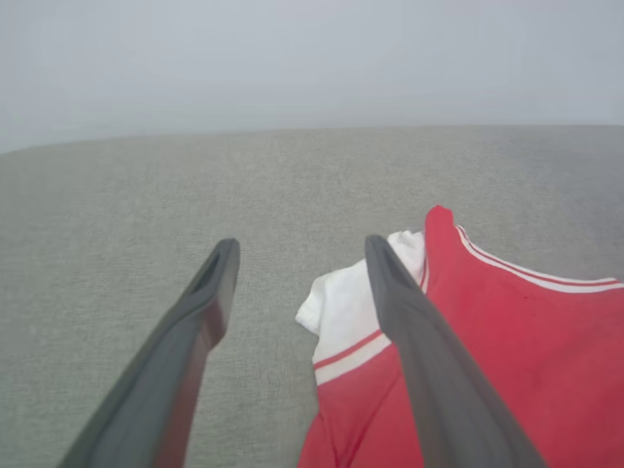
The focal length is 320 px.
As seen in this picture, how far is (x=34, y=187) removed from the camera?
334 mm

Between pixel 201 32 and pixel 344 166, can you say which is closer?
pixel 344 166

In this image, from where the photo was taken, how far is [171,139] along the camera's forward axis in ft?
1.34

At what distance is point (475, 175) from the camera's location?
1.201ft

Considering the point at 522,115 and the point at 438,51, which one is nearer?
the point at 438,51

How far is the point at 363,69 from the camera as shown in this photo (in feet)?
1.75

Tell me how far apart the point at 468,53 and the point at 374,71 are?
6.78 inches

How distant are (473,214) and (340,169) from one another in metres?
0.15

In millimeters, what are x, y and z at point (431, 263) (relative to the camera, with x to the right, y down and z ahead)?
(95, 24, 254)

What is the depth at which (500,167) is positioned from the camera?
38.1 cm

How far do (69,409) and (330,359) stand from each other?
0.17 m

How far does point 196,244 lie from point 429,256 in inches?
7.78

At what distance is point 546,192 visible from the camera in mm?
351

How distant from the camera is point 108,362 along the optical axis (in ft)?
0.71

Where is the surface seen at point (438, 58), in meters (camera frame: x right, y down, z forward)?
(0.220, -0.305, 0.538)

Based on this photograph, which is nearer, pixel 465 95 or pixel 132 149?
pixel 132 149

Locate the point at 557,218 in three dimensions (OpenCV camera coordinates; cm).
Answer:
(25.6, -1.6, 32.3)

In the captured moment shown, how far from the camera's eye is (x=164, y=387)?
0.06 m

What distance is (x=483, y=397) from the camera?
0.06 metres

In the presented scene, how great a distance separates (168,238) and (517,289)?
30.2 centimetres

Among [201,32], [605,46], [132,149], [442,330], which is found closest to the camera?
[442,330]

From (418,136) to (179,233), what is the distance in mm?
330

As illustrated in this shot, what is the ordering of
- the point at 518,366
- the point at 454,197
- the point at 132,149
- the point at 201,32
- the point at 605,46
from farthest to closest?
1. the point at 605,46
2. the point at 201,32
3. the point at 132,149
4. the point at 454,197
5. the point at 518,366
